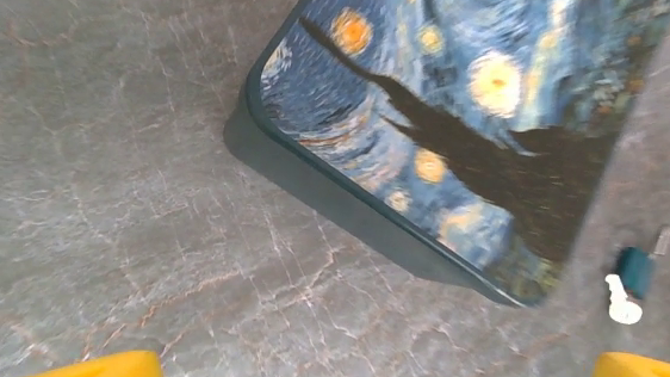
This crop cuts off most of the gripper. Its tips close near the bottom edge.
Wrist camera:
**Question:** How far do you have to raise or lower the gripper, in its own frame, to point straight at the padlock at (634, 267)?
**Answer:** down: 8.8 cm

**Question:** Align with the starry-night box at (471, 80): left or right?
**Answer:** right

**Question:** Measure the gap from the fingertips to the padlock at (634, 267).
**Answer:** 24.8 cm

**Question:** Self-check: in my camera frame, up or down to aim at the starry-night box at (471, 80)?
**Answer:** up

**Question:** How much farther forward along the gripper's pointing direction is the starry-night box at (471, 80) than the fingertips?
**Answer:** 9.0 cm

